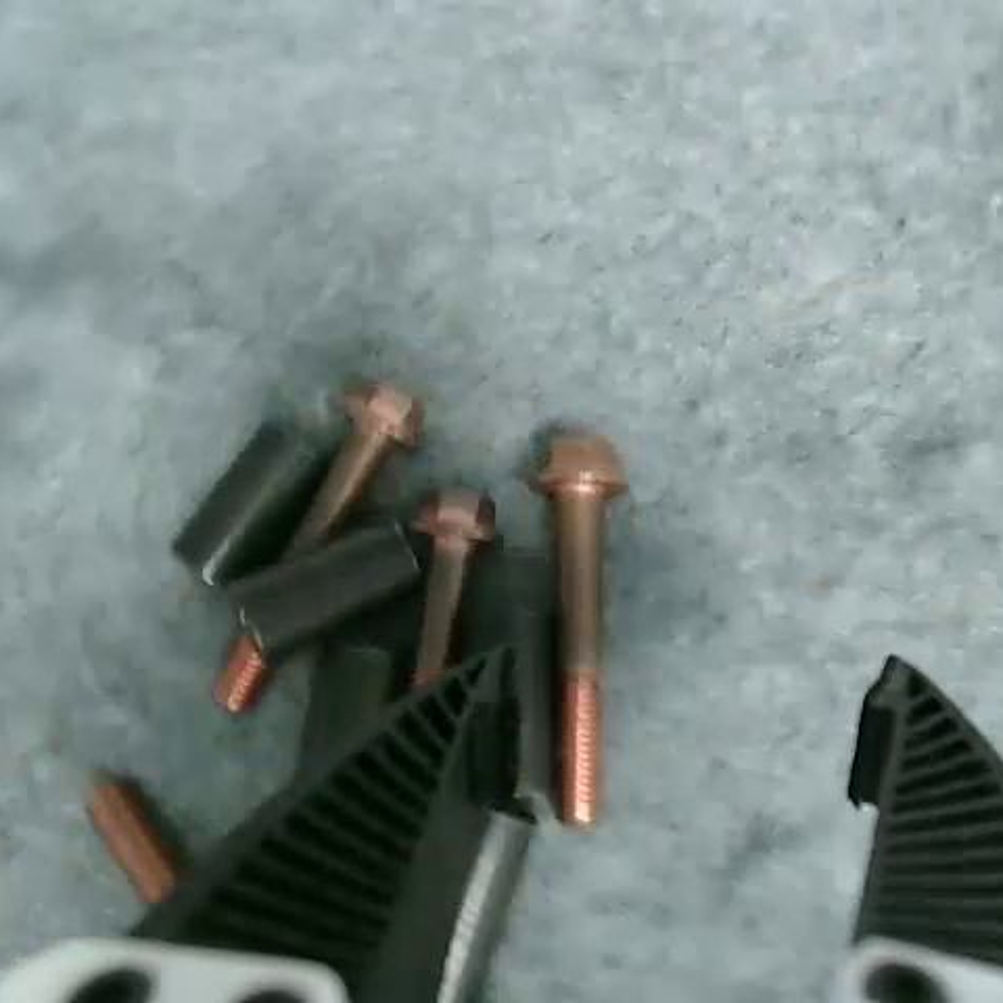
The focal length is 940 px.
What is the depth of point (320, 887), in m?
0.084
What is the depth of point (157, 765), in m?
0.190
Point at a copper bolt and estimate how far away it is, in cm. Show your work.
Position in the image: (584, 471)
Opposite edges: (581, 435), (581, 824)
Apparent size = 824 − 435 = 389 px
True size ≈ 7.2 cm
Depth = focal length × true size / apparent size = 940 × 7.2 / 389 = 17.4 cm
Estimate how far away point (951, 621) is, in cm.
17.6
